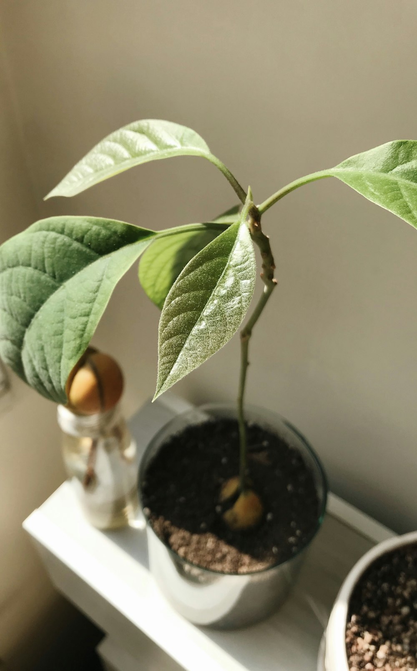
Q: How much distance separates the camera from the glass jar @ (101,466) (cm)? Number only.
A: 53.0
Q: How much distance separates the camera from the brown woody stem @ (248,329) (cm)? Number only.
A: 36.9
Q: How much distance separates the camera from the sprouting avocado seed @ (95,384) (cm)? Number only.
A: 47.4
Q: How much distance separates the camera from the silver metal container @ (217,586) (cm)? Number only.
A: 44.8
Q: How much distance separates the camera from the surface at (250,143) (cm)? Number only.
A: 42.7
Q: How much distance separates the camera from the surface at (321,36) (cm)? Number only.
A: 37.3
